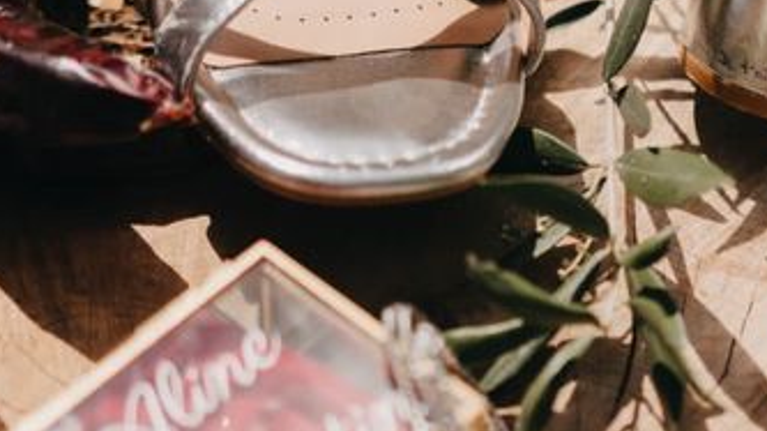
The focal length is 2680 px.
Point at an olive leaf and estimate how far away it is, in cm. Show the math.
Position in the image: (666, 330)
Edges: (634, 268), (701, 402)
Size in pixels = √((701 - 634)² + (402 - 268)²) = 150 px
Physical size ≈ 3.0 cm
Depth = focal length × physical size / size in pixels = 2680 × 3.0 / 150 = 53.6 cm
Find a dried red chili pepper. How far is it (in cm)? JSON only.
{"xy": [28, 84], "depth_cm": 53.8}
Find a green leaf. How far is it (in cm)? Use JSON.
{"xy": [634, 14], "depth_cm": 56.5}
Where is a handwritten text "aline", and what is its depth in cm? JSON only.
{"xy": [171, 411], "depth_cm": 50.2}
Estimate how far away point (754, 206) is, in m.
0.586
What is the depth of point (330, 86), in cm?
56.6
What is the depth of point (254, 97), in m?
0.562
